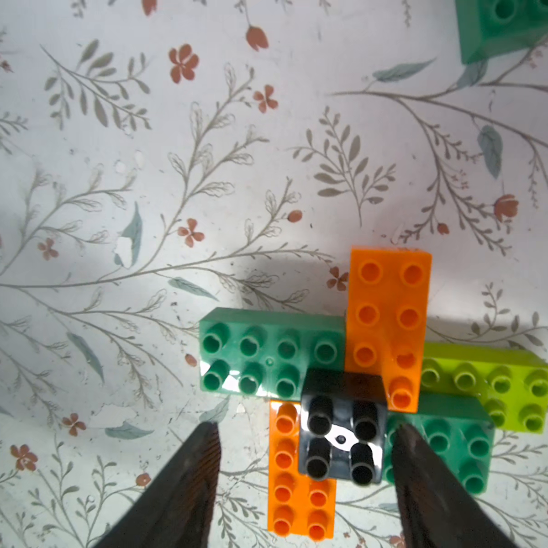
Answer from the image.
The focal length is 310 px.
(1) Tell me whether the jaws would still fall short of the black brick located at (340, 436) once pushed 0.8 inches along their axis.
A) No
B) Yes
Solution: A) No
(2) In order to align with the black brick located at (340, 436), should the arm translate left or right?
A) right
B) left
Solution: A) right
